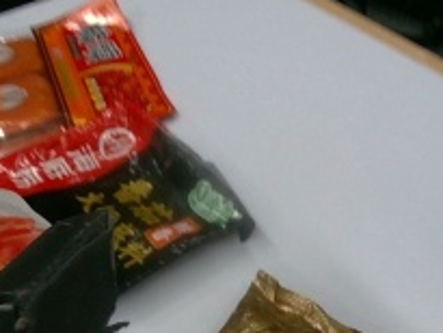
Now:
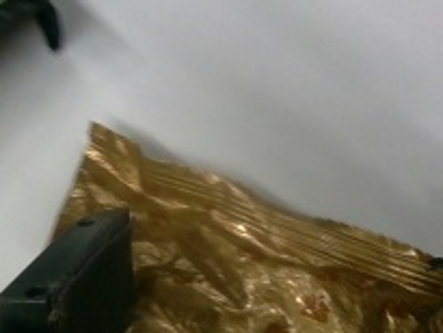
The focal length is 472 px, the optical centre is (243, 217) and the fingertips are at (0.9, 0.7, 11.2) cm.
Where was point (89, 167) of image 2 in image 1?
[252, 290]
